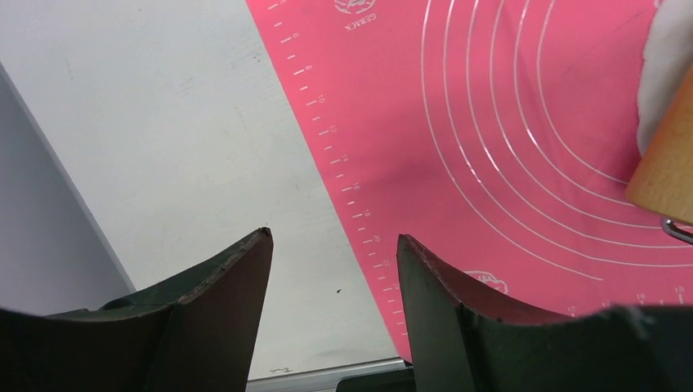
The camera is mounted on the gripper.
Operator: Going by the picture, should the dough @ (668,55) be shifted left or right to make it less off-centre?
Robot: left
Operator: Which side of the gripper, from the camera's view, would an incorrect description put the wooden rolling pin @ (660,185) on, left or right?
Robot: left
